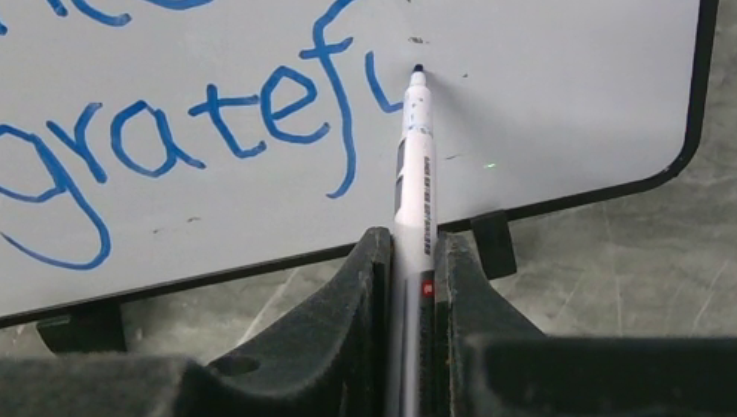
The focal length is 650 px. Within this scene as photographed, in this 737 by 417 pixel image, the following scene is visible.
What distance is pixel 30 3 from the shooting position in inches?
6.79

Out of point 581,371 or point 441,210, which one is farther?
point 441,210

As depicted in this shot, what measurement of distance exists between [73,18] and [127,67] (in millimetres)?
18

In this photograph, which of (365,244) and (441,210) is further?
(441,210)

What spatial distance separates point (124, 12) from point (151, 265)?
100 mm

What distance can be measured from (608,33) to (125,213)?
0.166 meters

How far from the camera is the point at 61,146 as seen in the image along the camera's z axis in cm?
20.5

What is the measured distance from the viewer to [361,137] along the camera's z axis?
0.208 m

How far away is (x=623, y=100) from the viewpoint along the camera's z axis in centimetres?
20.2

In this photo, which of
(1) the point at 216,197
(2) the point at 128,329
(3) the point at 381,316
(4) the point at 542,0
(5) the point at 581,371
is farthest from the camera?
(2) the point at 128,329

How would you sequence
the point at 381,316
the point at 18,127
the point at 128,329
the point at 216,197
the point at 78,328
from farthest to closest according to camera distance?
the point at 128,329
the point at 78,328
the point at 216,197
the point at 18,127
the point at 381,316

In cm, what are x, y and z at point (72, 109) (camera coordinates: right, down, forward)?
(-8.5, -2.9, 19.6)

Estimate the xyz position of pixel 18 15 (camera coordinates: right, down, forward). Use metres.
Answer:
(-0.090, -0.050, 0.175)

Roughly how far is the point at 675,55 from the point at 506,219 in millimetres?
83

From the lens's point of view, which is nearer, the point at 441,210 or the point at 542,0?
the point at 542,0

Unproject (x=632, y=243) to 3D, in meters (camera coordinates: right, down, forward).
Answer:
(0.108, 0.015, 0.255)

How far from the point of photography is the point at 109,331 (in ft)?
0.866

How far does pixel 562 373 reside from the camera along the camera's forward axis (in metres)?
0.035

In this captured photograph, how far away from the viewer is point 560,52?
0.619ft

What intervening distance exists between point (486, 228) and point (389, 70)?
0.074 m

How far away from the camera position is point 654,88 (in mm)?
199

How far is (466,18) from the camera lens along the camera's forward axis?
179 mm

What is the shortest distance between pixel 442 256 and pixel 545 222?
14.7cm
